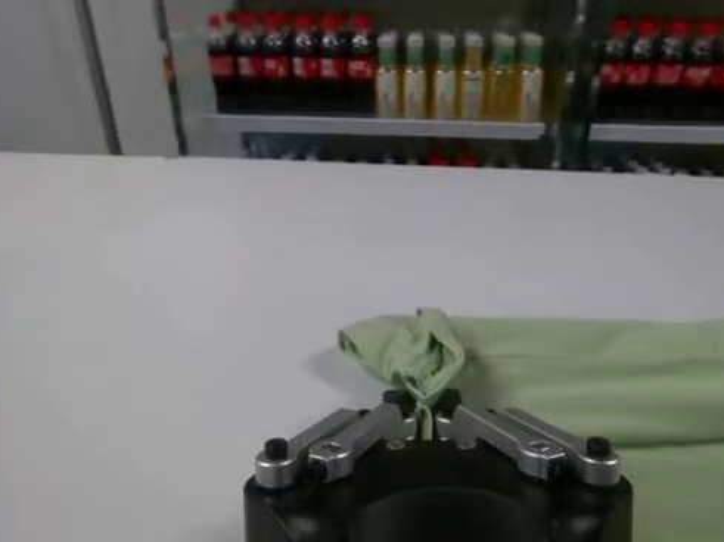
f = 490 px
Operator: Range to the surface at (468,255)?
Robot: 0.382m
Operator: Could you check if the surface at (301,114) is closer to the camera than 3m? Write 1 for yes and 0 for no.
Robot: 1
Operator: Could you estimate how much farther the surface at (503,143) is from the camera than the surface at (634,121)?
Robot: 0.260m
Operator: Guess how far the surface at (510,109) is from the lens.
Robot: 1.226m
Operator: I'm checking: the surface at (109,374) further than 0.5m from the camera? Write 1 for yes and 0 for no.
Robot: 0
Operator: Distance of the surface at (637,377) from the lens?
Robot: 0.248m
